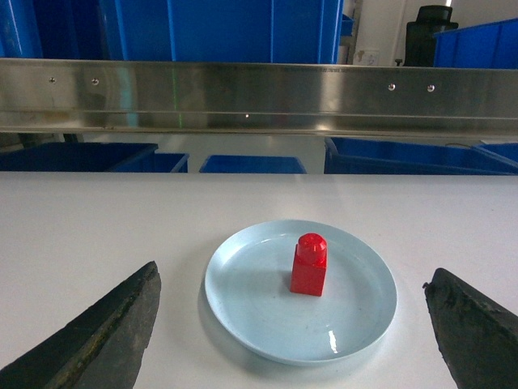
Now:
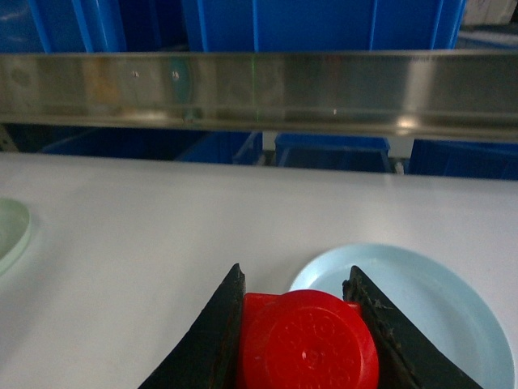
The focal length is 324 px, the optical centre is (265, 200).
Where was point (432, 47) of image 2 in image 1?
[319, 62]
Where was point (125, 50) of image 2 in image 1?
[41, 58]
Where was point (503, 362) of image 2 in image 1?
[390, 292]
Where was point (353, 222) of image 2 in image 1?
[269, 210]
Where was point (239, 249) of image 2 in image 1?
[163, 239]
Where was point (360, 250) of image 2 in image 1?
[274, 226]
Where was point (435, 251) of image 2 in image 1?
[338, 226]
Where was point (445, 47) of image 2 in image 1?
[328, 62]
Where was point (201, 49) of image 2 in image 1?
[121, 59]
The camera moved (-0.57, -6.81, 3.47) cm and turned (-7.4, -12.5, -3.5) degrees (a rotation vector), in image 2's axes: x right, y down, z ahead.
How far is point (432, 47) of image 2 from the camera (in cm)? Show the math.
Same point in image 1: (319, 62)
Lens distortion: small
Corrected for the turn = (319, 62) rotated by (7.4, 12.5, 3.5) degrees = (414, 4)
Disparity in y = 4 − 47 = -43 px
Pixels from centre = 4 − 200 = -196 px
Depth = (focal length × move down − pixels from centre × move ahead) ÷ disparity = (324 × (-6.81) − (-196) × 3.47) ÷ (-43) = (-2206.44 − (-680.12)) ÷ (-43) = -1526.32 ÷ (-43) = 35.5 cm
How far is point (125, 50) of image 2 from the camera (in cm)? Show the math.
Same point in image 1: (41, 58)
Lens distortion: small
Corrected for the turn = (41, 58) rotated by (7.4, 12.5, 3.5) degrees = (132, 14)
Disparity in y = 14 − 50 = -36 px
Pixels from centre = 14 − 200 = -186 px
Depth = (focal length × move down − pixels from centre × move ahead) ÷ disparity = (324 × (-6.81) − (-186) × 3.47) ÷ (-36) = (-2206.44 − (-645.42)) ÷ (-36) = -1561.02 ÷ (-36) = 43.4 cm
